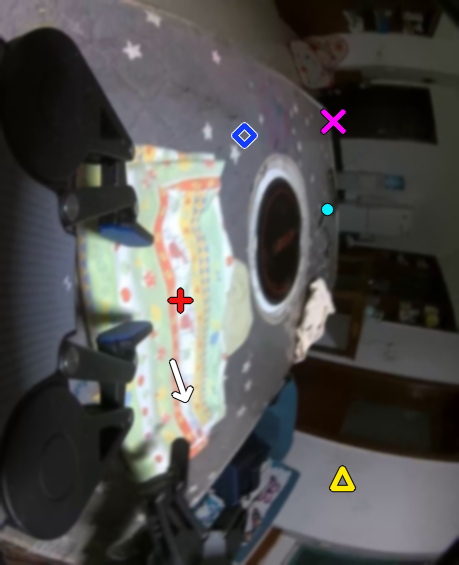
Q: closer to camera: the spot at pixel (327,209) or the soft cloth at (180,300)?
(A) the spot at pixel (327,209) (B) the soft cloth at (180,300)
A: B
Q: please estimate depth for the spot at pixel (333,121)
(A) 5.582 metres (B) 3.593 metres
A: B
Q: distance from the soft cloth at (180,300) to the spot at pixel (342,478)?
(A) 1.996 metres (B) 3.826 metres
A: A
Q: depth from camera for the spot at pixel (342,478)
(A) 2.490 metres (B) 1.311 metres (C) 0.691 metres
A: B
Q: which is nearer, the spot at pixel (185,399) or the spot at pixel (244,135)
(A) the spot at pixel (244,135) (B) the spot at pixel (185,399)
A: B
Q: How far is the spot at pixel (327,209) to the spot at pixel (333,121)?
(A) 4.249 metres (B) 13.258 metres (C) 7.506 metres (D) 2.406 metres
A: A
